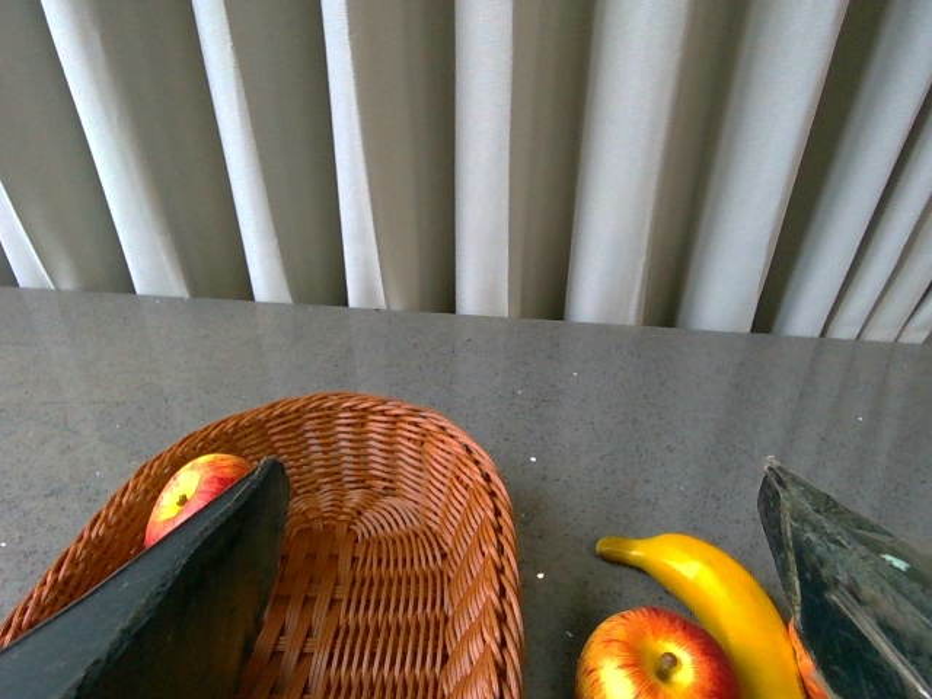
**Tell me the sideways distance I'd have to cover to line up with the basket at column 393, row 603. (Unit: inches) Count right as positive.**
-1.9

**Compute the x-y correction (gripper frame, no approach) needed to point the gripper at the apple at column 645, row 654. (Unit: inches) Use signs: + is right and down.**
(3.0, 7.2)

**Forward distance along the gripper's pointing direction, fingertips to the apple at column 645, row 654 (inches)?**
3.3

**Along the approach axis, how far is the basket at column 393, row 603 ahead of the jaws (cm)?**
13.9

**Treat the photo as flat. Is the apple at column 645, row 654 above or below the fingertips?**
below

